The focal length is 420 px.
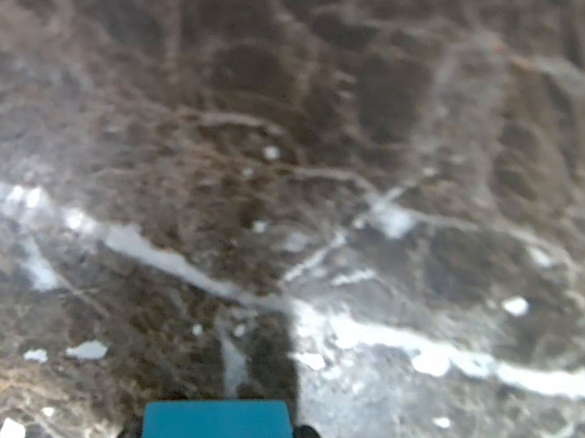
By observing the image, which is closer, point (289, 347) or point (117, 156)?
point (117, 156)

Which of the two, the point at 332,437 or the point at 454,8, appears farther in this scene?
the point at 332,437

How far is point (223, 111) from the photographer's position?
74 millimetres

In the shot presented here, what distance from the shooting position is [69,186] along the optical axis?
0.07m

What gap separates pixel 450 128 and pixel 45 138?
74 mm

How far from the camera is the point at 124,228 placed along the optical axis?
7.9cm

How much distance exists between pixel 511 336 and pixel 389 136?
0.05 metres

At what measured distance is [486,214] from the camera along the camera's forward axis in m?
0.09

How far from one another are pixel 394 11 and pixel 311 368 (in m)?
0.07

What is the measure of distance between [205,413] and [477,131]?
0.07 m

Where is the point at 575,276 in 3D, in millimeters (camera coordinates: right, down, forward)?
(57, 11, 101)

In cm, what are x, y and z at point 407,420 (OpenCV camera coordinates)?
(2.6, 4.5, 10.9)

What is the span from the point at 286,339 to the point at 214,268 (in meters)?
0.02

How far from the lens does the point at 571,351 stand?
109 millimetres

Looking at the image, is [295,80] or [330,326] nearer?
[295,80]

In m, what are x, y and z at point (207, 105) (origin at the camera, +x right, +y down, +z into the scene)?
(-0.016, -0.019, 0.074)

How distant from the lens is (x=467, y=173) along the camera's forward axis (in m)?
0.09

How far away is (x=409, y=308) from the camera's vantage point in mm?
97

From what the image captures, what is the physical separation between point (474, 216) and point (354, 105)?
0.108ft

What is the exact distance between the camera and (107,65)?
0.222ft

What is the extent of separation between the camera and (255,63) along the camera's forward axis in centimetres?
7.3
